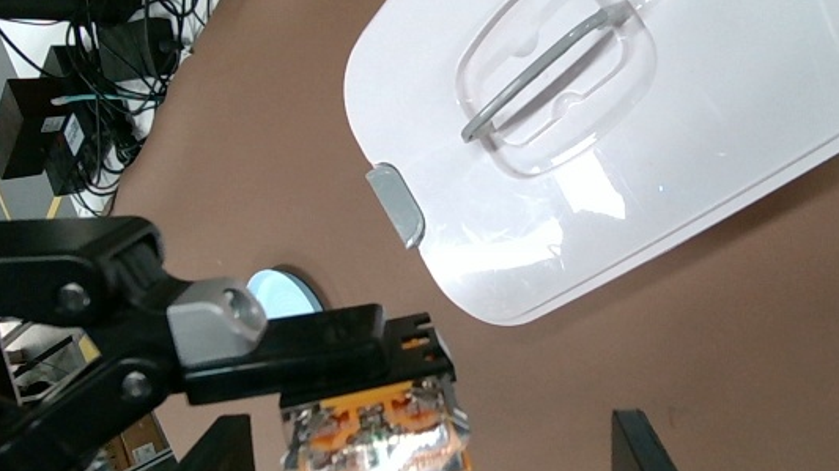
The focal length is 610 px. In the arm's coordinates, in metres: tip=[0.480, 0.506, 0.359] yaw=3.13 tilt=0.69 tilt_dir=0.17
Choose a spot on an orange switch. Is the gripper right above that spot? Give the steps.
Orange switch: at (378, 438)
Where the gripper would land: (699, 238)
Gap right in the picture ≈ -0.027 m
Gap up in the picture ≈ -0.018 m
Picture right, in the arm's axes = (cos(yaw), sin(yaw)) = (cos(3.13), sin(3.13)) = (-1.000, 0.012)
Picture up, in the arm's axes = (-sin(yaw), cos(yaw)) = (-0.012, -1.000)
Move = gap right * picture right + gap up * picture up = -0.027 * (-1.000, 0.012) + (-0.018) * (-0.012, -1.000) = (0.027, 0.018) m
Target = tip + move = (0.480, 0.506) + (0.027, 0.018) = (0.507, 0.524) m
Length of the move = sqrt(0.027^2 + 0.018^2) = 0.032 m
Lined up (within 0.02 m)? 0.032 >= 0.02, so no
